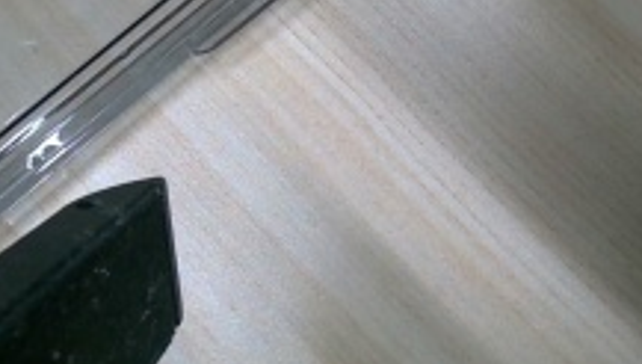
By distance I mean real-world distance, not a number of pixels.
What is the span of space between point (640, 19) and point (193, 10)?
97 millimetres

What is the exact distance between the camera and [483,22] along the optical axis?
13.1 cm

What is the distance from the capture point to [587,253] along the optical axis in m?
0.117

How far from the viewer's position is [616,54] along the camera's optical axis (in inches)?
4.84

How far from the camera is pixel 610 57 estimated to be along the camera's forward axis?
4.85 inches

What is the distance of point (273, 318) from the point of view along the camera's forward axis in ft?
0.427

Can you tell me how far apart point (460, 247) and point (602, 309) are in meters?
0.029

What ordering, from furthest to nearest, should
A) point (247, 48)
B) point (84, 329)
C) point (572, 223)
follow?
1. point (247, 48)
2. point (572, 223)
3. point (84, 329)

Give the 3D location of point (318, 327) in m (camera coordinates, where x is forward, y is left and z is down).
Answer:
(0.128, 0.000, 0.028)

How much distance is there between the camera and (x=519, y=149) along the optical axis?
0.408 feet

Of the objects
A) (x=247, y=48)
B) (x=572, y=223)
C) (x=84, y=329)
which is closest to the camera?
(x=84, y=329)

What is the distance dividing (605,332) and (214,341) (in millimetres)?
75

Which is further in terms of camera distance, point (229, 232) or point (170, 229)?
point (229, 232)

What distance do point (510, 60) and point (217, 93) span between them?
0.063 m

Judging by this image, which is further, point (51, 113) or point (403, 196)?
point (51, 113)

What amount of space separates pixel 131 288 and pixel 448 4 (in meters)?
0.087

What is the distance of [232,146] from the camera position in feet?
0.458

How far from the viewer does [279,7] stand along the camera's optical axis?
14.3cm

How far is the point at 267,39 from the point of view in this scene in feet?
0.467

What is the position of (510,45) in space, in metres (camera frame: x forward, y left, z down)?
(0.129, -0.039, -0.028)

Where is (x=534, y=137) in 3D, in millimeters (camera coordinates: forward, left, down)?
(124, -43, -9)

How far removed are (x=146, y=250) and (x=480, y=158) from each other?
0.068m
